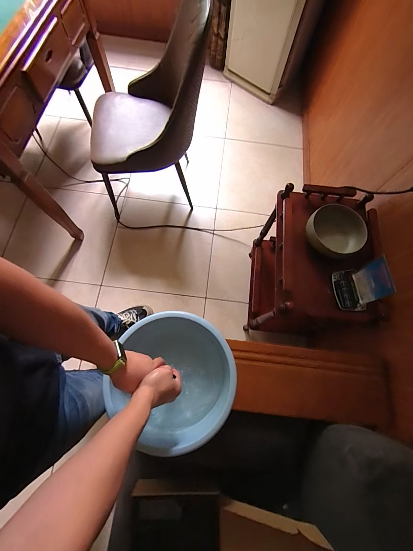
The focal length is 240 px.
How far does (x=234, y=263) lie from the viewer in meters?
1.36

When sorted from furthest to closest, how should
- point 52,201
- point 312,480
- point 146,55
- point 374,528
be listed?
1. point 146,55
2. point 52,201
3. point 312,480
4. point 374,528

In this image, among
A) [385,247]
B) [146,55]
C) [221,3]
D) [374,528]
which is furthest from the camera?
[146,55]

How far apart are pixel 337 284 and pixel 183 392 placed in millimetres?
577

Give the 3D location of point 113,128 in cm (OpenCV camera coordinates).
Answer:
(-43.7, -69.2, 110.9)

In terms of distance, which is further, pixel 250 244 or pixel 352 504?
pixel 250 244

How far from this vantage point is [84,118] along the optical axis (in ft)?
5.38

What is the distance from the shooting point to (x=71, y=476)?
11.61 inches

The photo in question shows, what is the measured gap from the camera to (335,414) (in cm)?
66.4

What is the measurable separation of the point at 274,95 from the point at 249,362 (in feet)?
5.81

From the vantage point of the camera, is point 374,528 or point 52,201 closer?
point 374,528

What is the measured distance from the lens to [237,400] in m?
0.67

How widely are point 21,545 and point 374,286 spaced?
0.82 metres

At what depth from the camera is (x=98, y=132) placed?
1129 millimetres

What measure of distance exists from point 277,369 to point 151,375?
39.8 centimetres

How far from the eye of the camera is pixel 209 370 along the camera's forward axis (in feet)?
2.08

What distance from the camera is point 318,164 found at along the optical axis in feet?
4.37

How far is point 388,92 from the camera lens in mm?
848

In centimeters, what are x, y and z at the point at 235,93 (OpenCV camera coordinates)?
(19.8, -125.8, 162.7)

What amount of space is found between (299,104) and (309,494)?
6.749 ft

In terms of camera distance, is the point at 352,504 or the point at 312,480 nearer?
the point at 352,504

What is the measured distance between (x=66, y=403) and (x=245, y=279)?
1.02 m

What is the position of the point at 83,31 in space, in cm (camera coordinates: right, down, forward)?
(-54.4, -108.2, 104.7)
